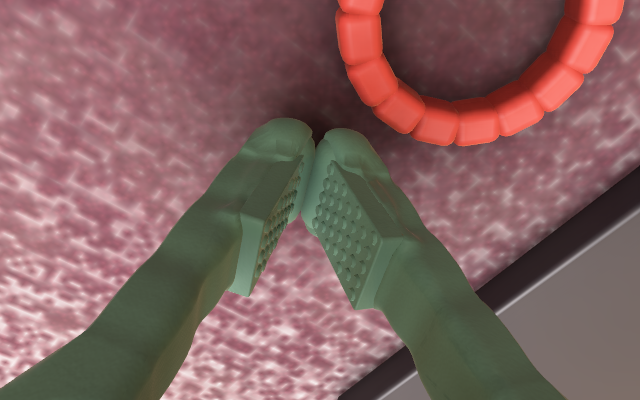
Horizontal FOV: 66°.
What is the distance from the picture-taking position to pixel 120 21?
0.390 ft

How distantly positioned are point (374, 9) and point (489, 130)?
44 mm

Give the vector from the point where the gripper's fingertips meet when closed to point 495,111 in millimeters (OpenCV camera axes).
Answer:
(49, -14, -9)

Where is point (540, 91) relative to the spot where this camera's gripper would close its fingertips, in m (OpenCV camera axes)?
(0.059, -0.018, -0.013)

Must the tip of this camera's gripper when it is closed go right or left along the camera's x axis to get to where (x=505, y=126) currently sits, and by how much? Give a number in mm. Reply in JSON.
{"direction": "right", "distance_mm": 52}

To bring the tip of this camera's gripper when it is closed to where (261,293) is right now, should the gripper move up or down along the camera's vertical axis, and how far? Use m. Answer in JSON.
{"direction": "down", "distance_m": 0.042}

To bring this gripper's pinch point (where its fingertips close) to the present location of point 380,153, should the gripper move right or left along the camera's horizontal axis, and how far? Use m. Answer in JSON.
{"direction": "right", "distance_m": 0.021}

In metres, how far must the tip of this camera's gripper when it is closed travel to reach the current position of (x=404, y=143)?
0.030

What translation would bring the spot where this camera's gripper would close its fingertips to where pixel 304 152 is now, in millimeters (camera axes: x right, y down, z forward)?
(0, -3, -16)

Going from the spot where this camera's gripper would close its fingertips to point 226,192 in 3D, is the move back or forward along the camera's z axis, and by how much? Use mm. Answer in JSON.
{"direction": "back", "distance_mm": 33}

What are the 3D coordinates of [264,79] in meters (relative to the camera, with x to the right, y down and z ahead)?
(-0.015, -0.032, 0.129)

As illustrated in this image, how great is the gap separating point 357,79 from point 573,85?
2.12 inches

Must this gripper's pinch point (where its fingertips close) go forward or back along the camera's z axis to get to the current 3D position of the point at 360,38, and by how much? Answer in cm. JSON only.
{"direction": "back", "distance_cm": 2.3}

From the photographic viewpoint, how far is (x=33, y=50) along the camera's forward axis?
0.122m

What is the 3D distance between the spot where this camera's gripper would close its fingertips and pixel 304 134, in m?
0.018

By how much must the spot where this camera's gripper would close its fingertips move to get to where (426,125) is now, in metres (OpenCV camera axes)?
(0.031, -0.010, -0.010)

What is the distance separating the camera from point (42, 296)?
0.167 meters

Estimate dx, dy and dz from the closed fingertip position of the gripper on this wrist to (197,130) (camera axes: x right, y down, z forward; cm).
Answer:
(-3.0, -1.0, 0.1)

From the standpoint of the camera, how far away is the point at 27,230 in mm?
151
